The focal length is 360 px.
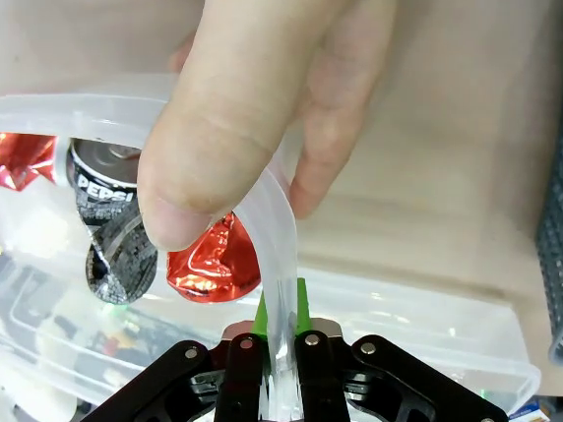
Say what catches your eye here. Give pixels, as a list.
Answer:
- black can (106, 222)

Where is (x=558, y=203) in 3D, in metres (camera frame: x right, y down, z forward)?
(0.222, -0.008, 0.226)

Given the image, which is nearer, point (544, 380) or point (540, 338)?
point (540, 338)

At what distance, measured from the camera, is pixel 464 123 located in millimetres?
249

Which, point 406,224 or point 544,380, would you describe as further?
point 544,380

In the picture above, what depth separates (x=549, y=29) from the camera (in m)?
0.183

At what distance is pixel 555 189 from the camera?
232 mm

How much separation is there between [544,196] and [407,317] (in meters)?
0.193

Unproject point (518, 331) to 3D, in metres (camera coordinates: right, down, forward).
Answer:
(0.254, 0.127, 0.308)

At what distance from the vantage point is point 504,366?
0.252 m

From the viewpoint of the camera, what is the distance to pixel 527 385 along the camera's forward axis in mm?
258

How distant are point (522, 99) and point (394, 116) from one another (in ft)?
0.349

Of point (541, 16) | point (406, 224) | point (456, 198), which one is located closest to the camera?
point (541, 16)

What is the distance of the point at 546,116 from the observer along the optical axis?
0.220 m

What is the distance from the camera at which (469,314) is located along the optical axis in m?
0.343

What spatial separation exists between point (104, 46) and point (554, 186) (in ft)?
1.404

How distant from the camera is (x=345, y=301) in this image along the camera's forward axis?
1.248 ft

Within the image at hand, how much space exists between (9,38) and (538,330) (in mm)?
750
